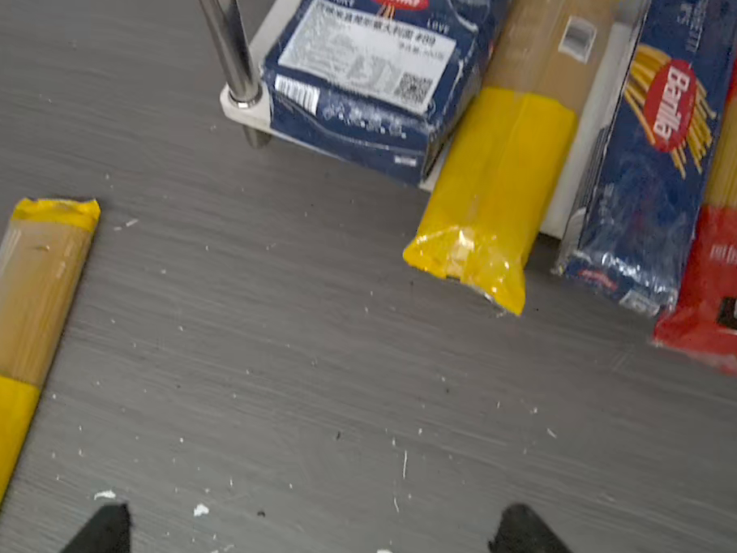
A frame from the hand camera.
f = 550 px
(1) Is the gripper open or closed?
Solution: It is open.
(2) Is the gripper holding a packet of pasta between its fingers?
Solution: No, there is nothing between the gripper's fingers.
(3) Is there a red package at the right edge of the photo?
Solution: Yes, there is.
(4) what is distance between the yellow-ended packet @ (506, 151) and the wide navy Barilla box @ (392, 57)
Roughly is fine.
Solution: Approximately 10 centimetres.
